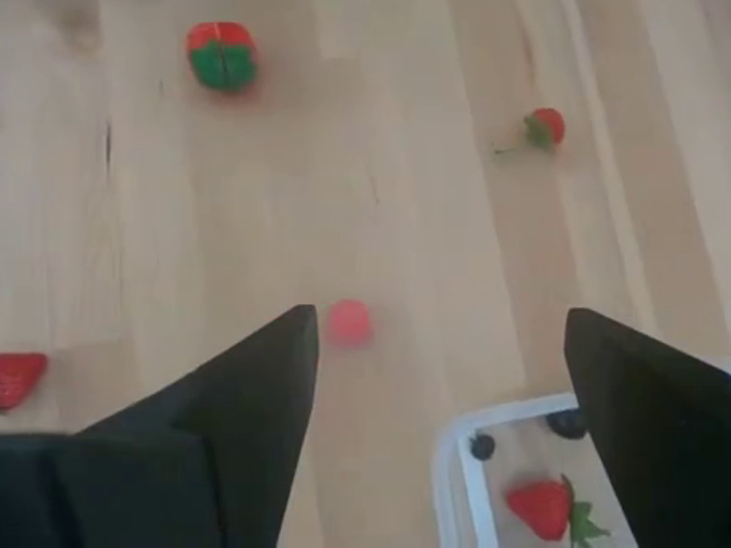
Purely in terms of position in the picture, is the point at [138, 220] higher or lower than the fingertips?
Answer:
higher
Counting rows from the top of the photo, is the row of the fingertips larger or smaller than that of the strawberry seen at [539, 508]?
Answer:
smaller
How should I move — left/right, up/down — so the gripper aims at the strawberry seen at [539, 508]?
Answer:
79 millimeters to the right, then 194 millimeters down
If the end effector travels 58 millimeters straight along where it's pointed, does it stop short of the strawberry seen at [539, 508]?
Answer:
yes
